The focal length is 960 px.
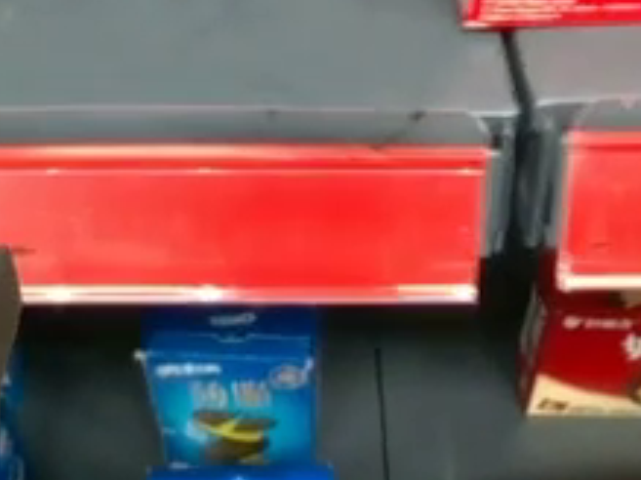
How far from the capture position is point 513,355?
2.319 ft

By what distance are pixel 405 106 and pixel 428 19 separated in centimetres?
4.0

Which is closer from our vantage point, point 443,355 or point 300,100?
point 300,100

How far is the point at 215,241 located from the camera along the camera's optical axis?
0.827ft

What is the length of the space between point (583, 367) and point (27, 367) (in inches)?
15.49

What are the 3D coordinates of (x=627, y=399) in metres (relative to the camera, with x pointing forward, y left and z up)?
(0.663, -0.215, -0.112)

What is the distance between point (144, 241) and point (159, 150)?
0.025m

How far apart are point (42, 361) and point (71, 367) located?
0.023 meters

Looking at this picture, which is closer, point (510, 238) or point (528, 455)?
point (510, 238)

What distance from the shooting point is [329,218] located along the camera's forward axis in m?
0.249

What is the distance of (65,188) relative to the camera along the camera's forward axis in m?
0.244

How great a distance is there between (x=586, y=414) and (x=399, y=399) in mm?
133

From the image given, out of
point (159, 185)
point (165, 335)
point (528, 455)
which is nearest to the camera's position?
point (159, 185)

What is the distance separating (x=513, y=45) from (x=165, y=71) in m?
0.095

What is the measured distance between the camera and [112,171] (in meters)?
0.243

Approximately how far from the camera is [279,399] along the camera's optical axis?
1.881 ft

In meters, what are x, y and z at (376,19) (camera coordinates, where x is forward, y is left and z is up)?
(0.276, -0.016, 0.062)

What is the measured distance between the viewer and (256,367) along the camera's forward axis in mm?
552

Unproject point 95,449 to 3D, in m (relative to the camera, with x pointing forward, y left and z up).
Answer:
(0.652, 0.156, -0.145)

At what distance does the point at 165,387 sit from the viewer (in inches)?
22.30

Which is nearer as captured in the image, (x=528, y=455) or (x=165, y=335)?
(x=165, y=335)

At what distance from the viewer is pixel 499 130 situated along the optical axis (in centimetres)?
25.2

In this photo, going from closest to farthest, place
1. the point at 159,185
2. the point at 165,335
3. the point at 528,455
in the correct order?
the point at 159,185 < the point at 165,335 < the point at 528,455
